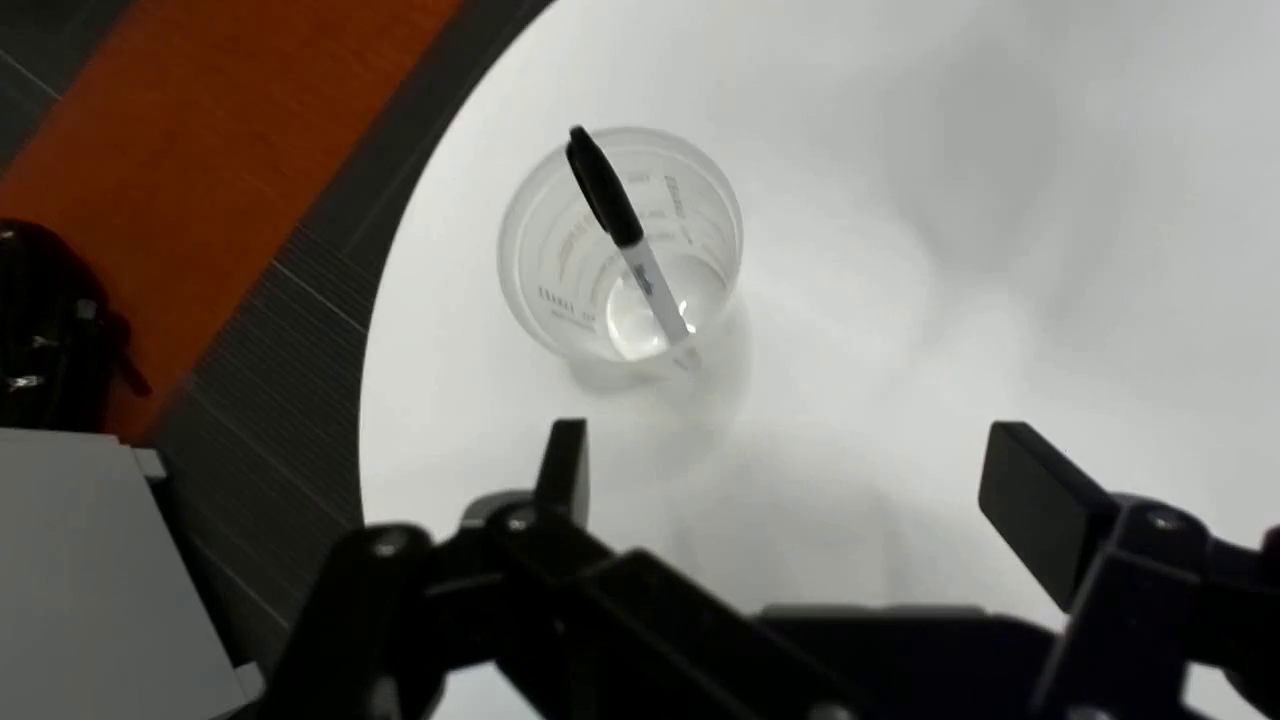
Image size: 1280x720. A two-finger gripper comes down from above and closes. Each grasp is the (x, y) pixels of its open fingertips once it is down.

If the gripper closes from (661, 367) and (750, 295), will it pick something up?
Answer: No

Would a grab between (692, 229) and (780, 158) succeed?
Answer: No

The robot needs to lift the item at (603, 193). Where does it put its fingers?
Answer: [[564, 220], [652, 185]]

